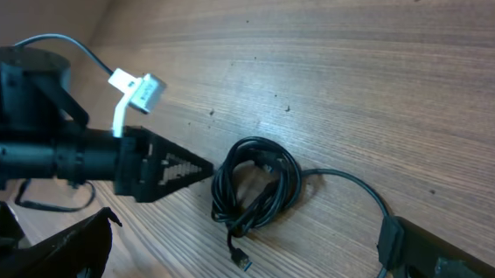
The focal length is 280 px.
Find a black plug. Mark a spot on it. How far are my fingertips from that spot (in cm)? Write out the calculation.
Where the fingertips would meet: pixel (249, 229), depth: about 9.5 cm
Black plug: pixel (240, 257), depth: about 35.4 cm
Forward = object depth - fingertip depth = 35.4 - 9.5 = 25.9 cm
Right of the fingertips: about -1.2 cm
Down from the fingertips: about 13.1 cm
Total distance = sqrt(forward^2 + right^2 + down^2) = sqrt(25.9^2 + (-1.2)^2 + 13.1^2) = 29.0 cm
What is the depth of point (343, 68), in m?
0.368
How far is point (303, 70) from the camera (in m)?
0.401
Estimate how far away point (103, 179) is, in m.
0.292
